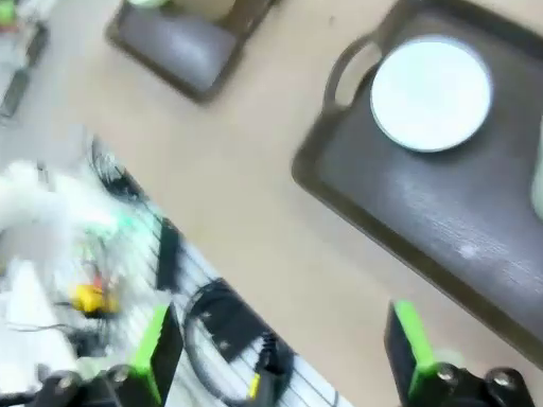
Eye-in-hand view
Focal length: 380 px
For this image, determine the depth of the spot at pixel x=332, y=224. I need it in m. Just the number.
0.43
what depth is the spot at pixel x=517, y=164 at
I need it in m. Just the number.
0.33
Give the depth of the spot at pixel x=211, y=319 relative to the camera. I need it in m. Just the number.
0.66
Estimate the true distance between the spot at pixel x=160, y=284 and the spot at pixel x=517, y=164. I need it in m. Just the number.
0.65
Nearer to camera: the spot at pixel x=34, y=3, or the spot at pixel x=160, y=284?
spot at pixel x=160, y=284
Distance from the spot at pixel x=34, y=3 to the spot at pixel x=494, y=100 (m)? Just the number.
4.18
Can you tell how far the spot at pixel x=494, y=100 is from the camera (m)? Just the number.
0.35
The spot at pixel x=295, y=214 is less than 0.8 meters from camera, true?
Yes
